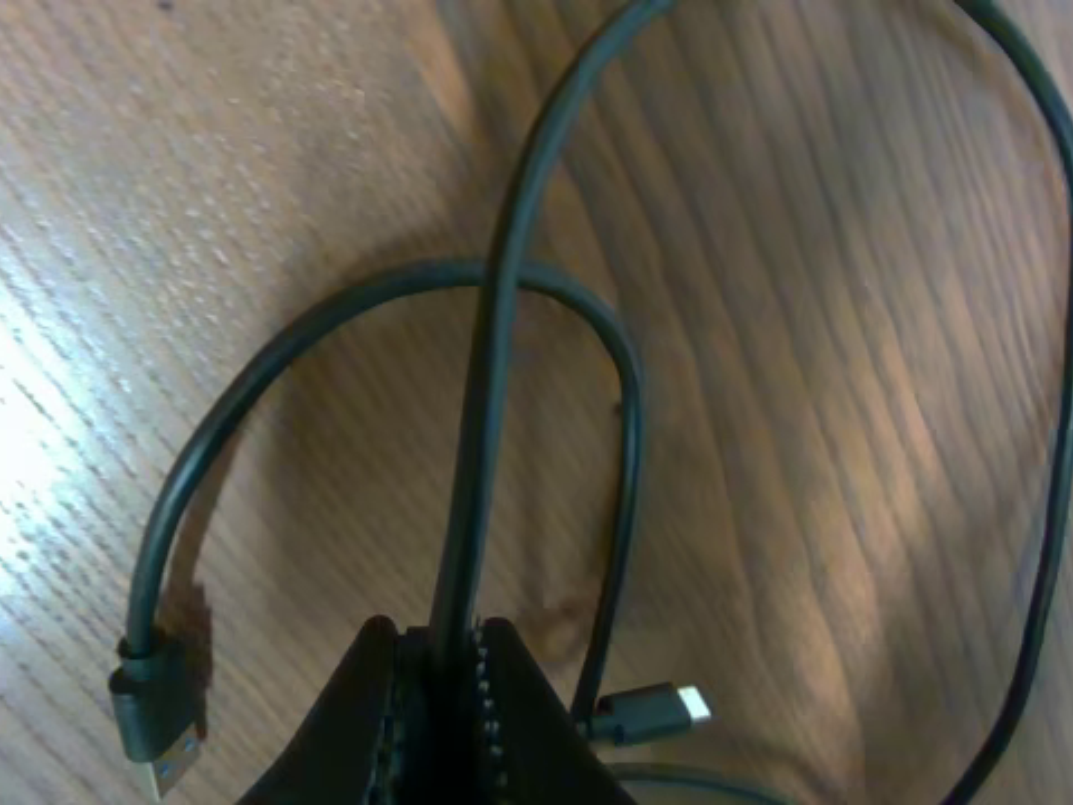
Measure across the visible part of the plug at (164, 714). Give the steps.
Actual size ≈ 1.4 cm
Edges: (119, 725), (195, 707)
Size in the image = √((195 − 119)² + (725 − 707)²) = 78 px
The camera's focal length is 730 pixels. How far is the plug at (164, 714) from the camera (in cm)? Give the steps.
Depth = focal length × actual size / size in the image = 730 × 1.4 / 78 = 13.1 cm
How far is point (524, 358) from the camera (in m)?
0.151
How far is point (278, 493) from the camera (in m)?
0.142
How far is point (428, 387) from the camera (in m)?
0.146
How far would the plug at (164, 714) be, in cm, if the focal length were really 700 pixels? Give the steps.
Depth = focal length × actual size / size in the image = 700 × 1.4 / 78 = 12.6 cm
